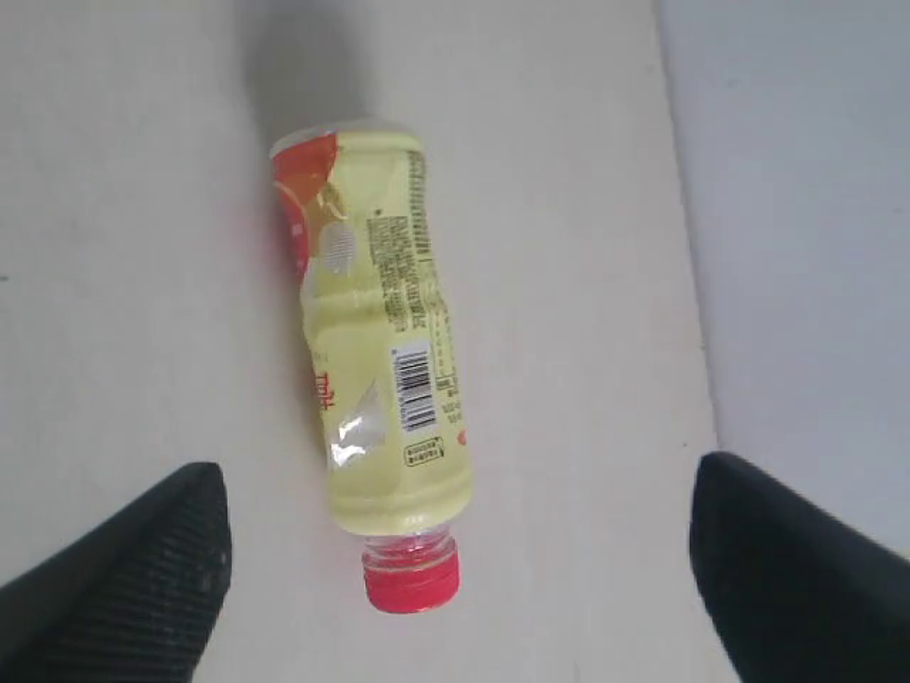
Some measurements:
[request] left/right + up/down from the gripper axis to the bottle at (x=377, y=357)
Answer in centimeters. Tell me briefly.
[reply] Go 3 cm left and 4 cm down.
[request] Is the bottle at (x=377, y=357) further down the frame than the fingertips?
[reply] No.
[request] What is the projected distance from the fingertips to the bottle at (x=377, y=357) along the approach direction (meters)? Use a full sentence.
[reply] In the gripper's forward direction, the gap from the tips to the bottle at (x=377, y=357) measures 0.15 m.
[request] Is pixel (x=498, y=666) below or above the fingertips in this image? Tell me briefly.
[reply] Pixel (x=498, y=666) appears below the fingertips in the image.
